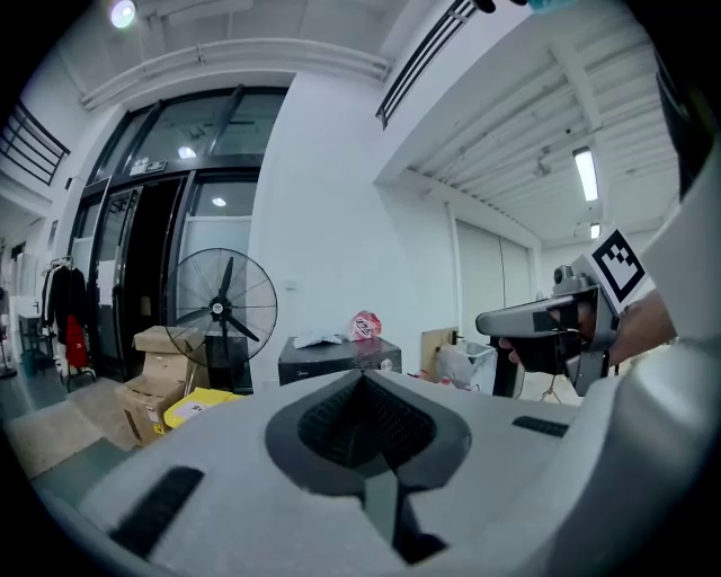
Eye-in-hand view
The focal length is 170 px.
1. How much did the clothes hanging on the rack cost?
I can't tell what the clothes cost from a photo.
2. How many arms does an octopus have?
Eight arms
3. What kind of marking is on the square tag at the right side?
A blocky black-and-white code pattern
4. Estimate the true distance between the standing fan located at (225, 304) and pixel (445, 191). Use feet.
About 9.1 ft
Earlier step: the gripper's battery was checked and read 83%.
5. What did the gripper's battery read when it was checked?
The gripper's battery read 83%.
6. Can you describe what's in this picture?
It's a wide fisheye view of a white-walled indoor space with a large black fan, cardboard boxes, a glass doorway, a clothes rack, and a hand holding a device on the right, with a pale gripper in the foreground.
7. Need depth of pixel (497, 234) from the camera. Use feet.
About 9.2 ft
8. How far from the camera would you say the standing fan located at (225, 304) is? Use feet.
About 3.1 ft
